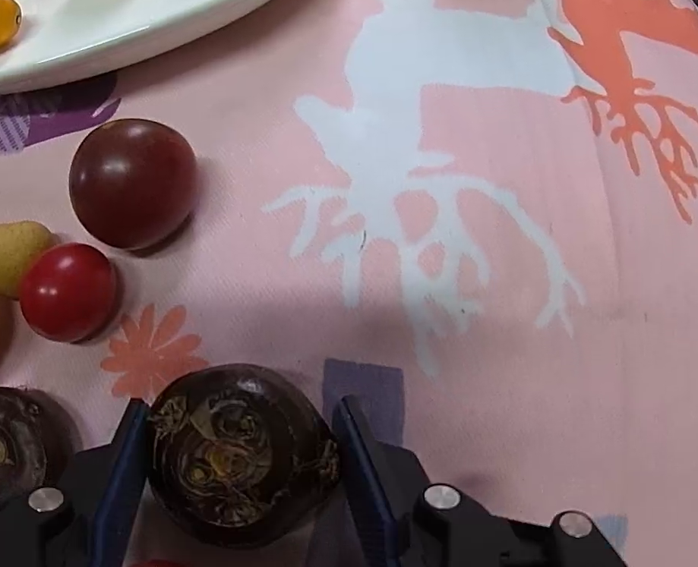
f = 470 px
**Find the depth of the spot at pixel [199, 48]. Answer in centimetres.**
17.6 centimetres.

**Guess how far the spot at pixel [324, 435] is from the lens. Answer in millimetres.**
106 millimetres.

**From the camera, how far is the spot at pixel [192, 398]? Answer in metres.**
0.098 metres.

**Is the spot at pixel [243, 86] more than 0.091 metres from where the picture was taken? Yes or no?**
Yes.

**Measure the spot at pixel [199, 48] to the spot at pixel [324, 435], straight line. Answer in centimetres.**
16.4 centimetres.

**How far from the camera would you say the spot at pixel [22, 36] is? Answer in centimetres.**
17.3 centimetres.

